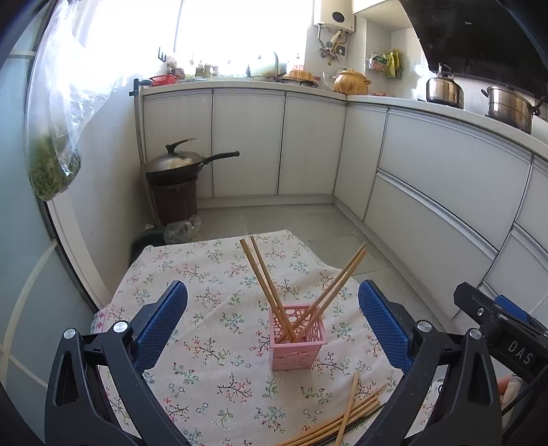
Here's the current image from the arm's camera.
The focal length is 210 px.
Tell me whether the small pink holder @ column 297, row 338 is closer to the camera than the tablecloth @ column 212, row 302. Yes.
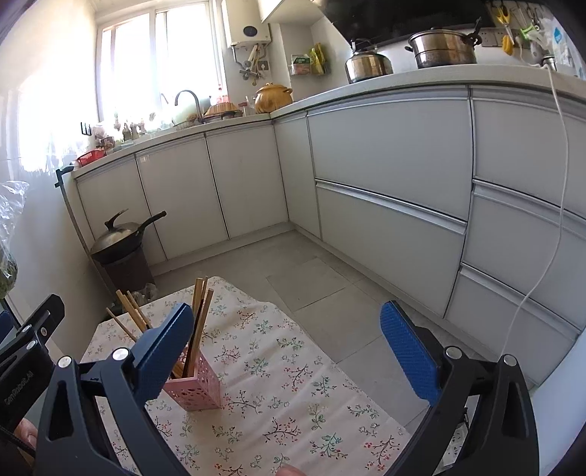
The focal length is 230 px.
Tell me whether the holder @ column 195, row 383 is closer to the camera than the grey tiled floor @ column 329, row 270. Yes.
